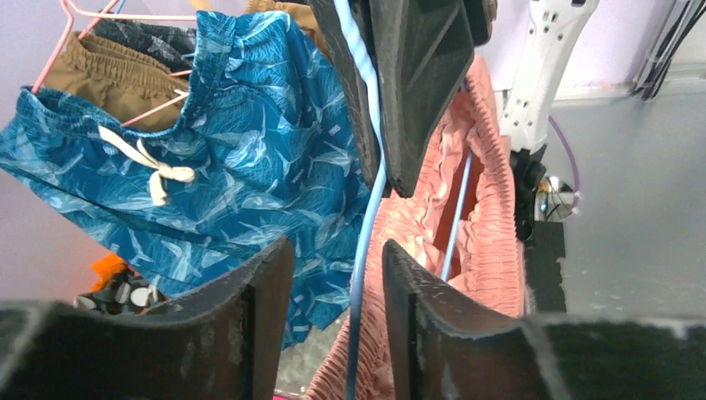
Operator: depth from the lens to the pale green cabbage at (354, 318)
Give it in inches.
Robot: I don't see a pale green cabbage.
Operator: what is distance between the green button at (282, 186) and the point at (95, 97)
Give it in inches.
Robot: I don't see the green button anywhere in the frame.
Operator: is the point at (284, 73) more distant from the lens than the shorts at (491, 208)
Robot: yes
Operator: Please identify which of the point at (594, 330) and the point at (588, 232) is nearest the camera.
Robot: the point at (594, 330)
